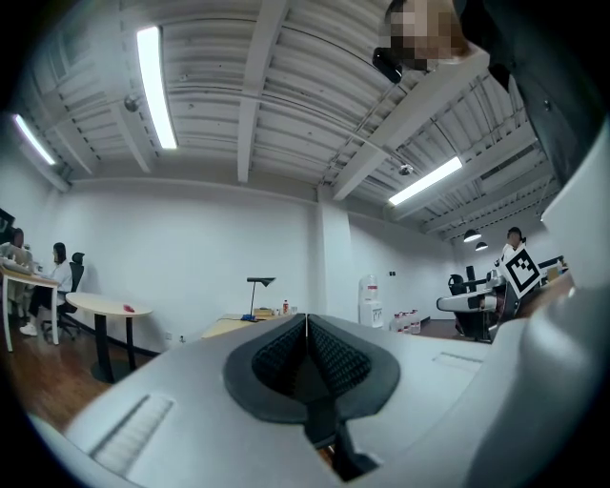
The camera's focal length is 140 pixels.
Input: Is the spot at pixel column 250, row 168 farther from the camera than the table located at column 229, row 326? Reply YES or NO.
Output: YES.
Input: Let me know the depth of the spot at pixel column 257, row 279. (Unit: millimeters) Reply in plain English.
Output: Along the camera's viewing axis, the spot at pixel column 257, row 279 is 1506 mm out.
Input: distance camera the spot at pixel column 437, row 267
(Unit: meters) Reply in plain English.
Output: Relative to the camera, the spot at pixel column 437, row 267 sits at a depth of 3.95 m.
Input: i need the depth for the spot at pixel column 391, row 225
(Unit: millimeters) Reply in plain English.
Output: In camera coordinates, the spot at pixel column 391, row 225 has a depth of 3425 mm.
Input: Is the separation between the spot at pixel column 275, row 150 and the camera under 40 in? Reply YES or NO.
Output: NO.
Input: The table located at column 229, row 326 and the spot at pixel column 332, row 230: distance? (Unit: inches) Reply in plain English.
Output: Going straight from the table located at column 229, row 326 to the spot at pixel column 332, row 230 covers 78 in.
